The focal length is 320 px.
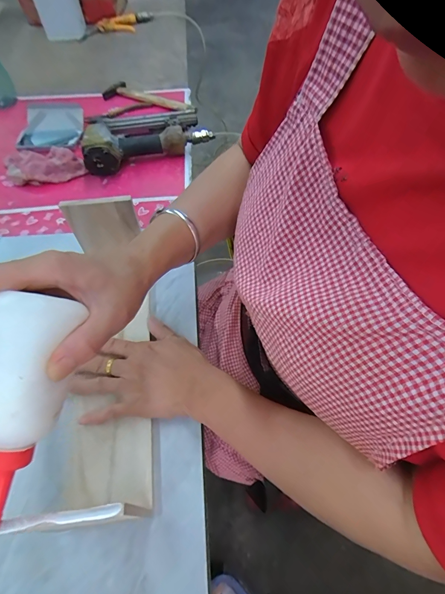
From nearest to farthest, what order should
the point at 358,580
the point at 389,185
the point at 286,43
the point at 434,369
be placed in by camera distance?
the point at 434,369 < the point at 389,185 < the point at 286,43 < the point at 358,580

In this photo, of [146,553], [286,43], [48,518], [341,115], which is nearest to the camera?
[341,115]

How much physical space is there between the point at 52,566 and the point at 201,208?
1.218 ft

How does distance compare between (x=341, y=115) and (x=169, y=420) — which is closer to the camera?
(x=341, y=115)

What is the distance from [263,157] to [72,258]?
0.176 metres

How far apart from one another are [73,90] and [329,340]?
0.962 m

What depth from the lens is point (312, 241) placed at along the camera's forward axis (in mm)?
223

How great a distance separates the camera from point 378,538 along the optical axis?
0.214 m

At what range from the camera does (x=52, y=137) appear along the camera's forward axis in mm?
704

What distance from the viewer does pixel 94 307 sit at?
23.7cm

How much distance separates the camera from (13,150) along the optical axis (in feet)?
2.238

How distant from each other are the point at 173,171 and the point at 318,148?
0.472 metres

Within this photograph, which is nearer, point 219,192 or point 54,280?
point 54,280

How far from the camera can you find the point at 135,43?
1008 millimetres

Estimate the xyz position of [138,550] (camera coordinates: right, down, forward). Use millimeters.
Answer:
(-80, 241, 302)

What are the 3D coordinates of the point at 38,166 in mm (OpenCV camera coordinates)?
(-358, -254, 621)

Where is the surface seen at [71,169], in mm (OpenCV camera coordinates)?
(-295, -247, 621)

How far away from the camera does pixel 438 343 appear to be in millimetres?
143

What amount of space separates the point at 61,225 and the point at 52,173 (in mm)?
131

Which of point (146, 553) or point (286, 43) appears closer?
point (286, 43)

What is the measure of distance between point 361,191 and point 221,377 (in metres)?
0.221

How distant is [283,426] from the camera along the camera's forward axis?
0.273m

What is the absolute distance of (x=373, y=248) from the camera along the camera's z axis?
18.5 cm
